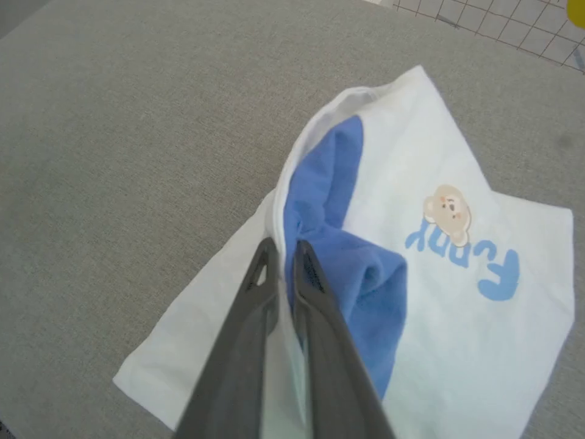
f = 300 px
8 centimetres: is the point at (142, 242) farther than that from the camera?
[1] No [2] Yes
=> [2] Yes
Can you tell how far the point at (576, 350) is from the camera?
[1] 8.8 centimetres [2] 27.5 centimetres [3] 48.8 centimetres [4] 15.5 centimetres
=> [4] 15.5 centimetres
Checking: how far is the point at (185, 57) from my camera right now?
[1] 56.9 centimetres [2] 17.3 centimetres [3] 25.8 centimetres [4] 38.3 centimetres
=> [3] 25.8 centimetres
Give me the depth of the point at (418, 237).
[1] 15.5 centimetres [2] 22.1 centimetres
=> [1] 15.5 centimetres
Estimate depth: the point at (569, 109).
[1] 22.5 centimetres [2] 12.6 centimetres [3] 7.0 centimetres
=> [1] 22.5 centimetres
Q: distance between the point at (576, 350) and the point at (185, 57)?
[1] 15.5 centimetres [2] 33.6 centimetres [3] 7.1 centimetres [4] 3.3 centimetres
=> [2] 33.6 centimetres
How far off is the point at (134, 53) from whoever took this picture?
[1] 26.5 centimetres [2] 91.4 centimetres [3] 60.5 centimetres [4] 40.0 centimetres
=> [1] 26.5 centimetres
